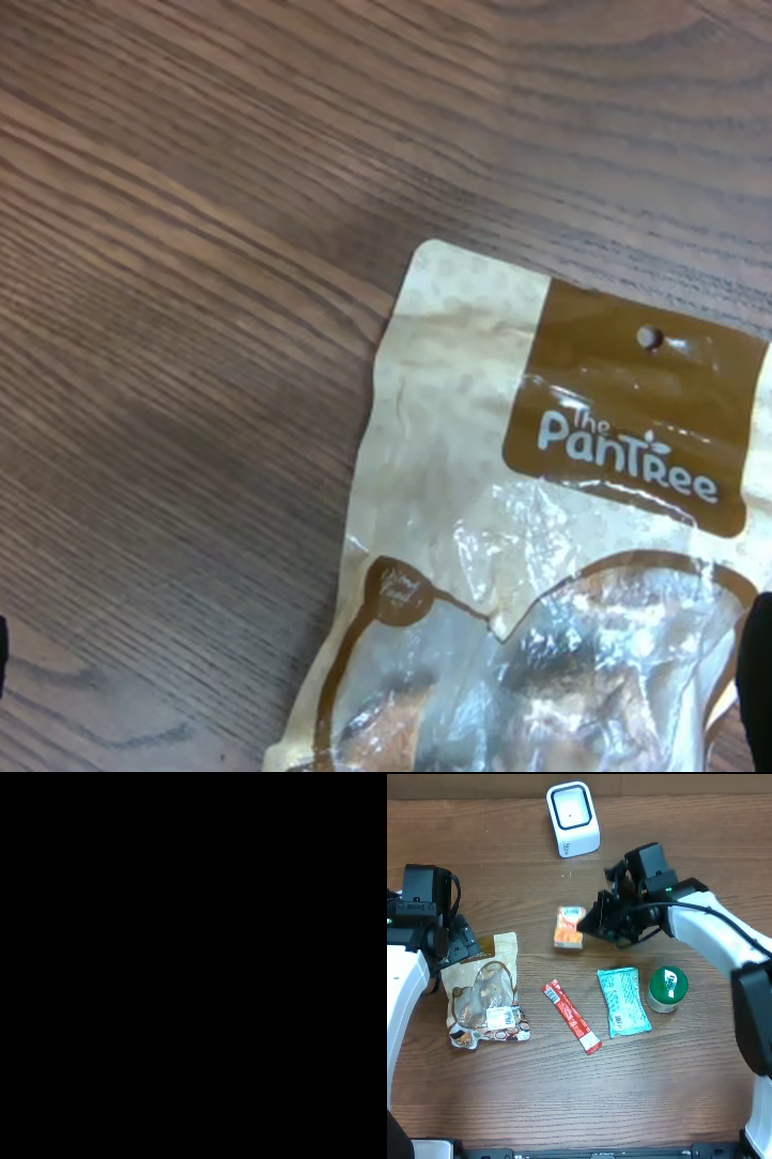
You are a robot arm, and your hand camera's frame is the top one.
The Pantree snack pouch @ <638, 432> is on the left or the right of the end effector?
right
